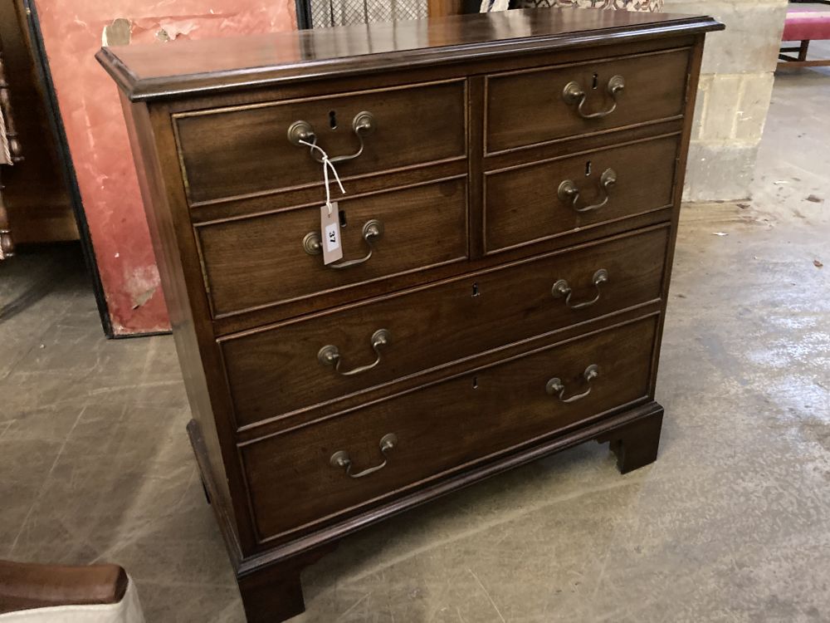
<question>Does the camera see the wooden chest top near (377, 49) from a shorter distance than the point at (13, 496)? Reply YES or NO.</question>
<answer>YES.</answer>
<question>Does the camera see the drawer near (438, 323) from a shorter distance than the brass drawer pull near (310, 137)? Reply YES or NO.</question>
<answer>NO.</answer>
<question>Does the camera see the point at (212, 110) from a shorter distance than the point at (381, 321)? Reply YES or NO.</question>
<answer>YES.</answer>
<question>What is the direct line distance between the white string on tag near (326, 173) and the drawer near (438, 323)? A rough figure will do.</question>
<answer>0.3 meters.</answer>
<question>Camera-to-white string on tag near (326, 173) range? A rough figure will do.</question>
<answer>1.3 meters.</answer>
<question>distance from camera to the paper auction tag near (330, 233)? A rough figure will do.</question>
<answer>1.3 meters.</answer>
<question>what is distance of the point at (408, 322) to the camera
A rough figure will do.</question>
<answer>1.4 meters.</answer>
